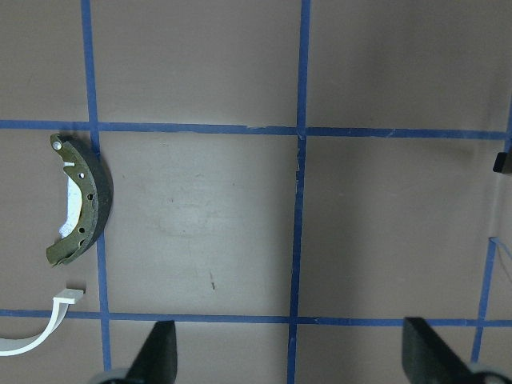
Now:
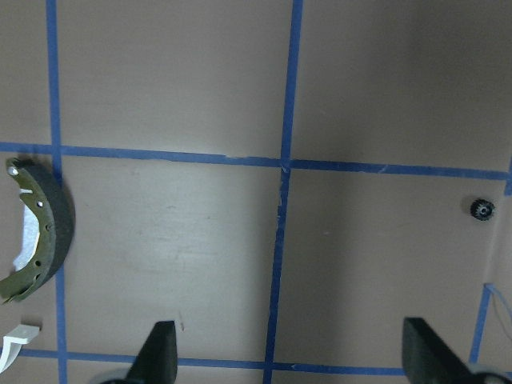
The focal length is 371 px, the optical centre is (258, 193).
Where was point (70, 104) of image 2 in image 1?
[105, 84]
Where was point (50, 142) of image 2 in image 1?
[87, 120]
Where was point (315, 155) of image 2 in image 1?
[329, 122]
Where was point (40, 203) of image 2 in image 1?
[82, 175]
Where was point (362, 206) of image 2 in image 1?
[373, 168]
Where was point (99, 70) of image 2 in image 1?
[131, 52]
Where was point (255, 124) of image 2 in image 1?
[273, 96]
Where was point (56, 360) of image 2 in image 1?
[99, 321]
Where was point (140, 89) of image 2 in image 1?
[168, 68]
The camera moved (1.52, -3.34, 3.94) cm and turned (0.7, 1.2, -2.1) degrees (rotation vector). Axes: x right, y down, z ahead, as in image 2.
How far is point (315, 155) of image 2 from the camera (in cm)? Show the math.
Same point in image 1: (329, 122)
Lens distortion: small
With the camera's turn undone = (329, 122) rotated by (-0.7, -1.2, 2.1) degrees = (323, 129)
Shift in y = 129 - 155 = -26 px
Pixels from centre = 129 - 193 = -64 px
Depth = (focal length · move down - pixels from centre · move ahead) / shift = (371 · (-3.34) - (-64) · 3.94) / (-26) = (-1239.14 - (-252.16)) / (-26) = -986.98 / (-26) = 38.0 cm
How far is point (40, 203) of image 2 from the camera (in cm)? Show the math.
Same point in image 1: (82, 175)
Lens distortion: small
With the camera's turn undone = (82, 175) rotated by (-0.7, -1.2, 2.1) degrees = (73, 173)
Shift in x = 73 - 40 = 33 px
Pixels from centre = 73 - 258 = -185 px
Depth = (focal length · move right - pixels from centre · move ahead) / shift = (371 · 1.52 - (-185) · 3.94) / 33 = (563.92 - (-728.9)) / 33 = 1292.82 / 33 = 39.2 cm
